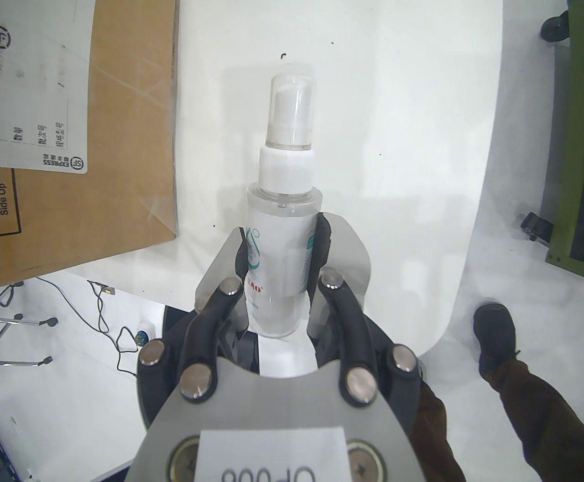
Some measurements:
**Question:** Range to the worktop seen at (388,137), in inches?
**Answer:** The camera is 5.2 inches from the worktop seen at (388,137).

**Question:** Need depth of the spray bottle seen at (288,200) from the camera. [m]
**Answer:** I'd say 0.098 meters.

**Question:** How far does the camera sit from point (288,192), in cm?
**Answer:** 9.7 centimeters from the camera.

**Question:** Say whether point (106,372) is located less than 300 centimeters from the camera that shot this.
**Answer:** Yes.

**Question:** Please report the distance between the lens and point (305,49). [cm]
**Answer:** Estimated at 13.8 centimeters.

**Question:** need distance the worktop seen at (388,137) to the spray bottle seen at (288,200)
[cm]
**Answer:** Best guess: 8.4 centimeters.

